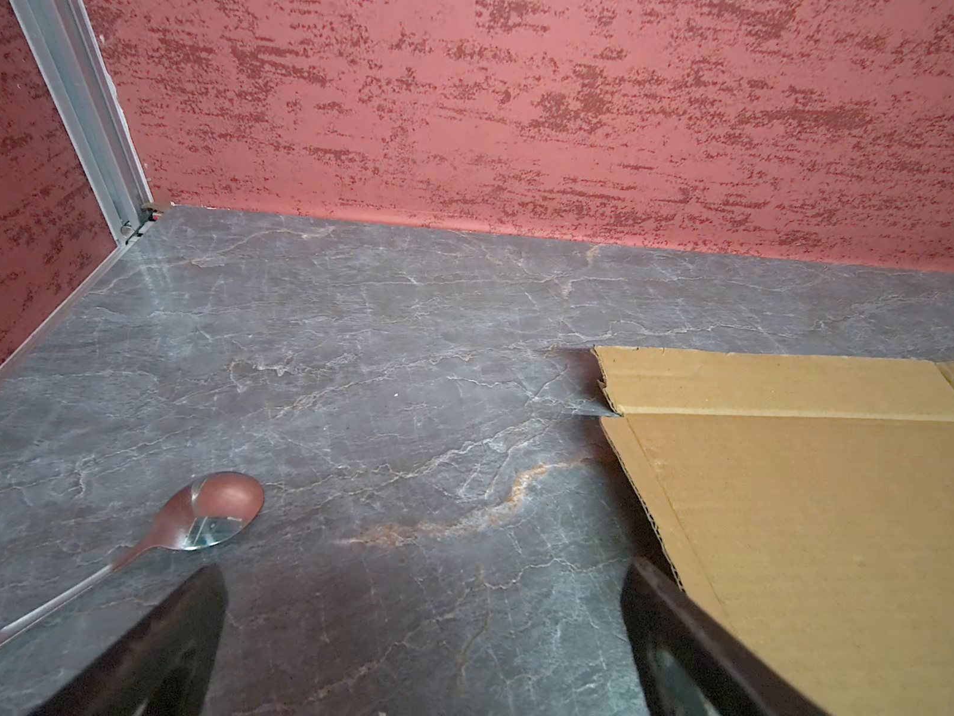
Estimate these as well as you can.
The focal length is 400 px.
### Would you say the spoon @ (x=214, y=505) is left or right of the gripper?
left

### if the hand moves 30 cm straight ahead, does it still fall short of the cardboard @ (x=814, y=471)
no

### which way to nudge the arm for the cardboard @ (x=814, y=471), left or right
right

### how far ahead along the gripper direction is the spoon @ (x=214, y=505)
Answer in centimetres. Digits only.
8.3

